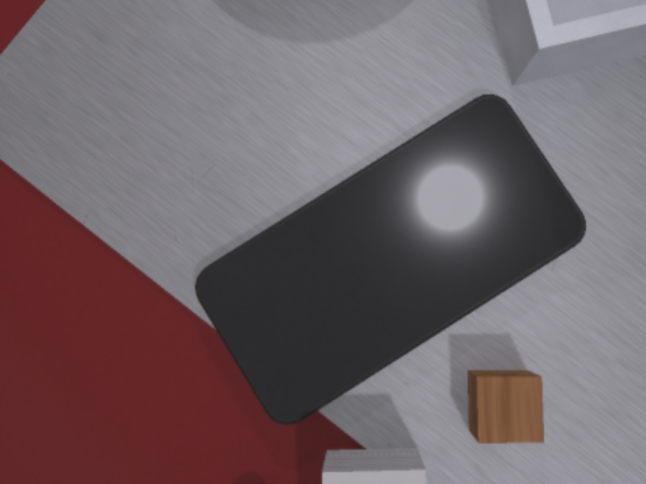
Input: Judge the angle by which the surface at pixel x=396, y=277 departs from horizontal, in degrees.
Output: 0°.
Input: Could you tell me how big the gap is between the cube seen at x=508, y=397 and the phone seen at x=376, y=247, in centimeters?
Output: 1.9 cm.
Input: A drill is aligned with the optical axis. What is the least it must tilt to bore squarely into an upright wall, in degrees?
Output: 85°.
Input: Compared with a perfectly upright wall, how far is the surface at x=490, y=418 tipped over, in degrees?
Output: 90°.
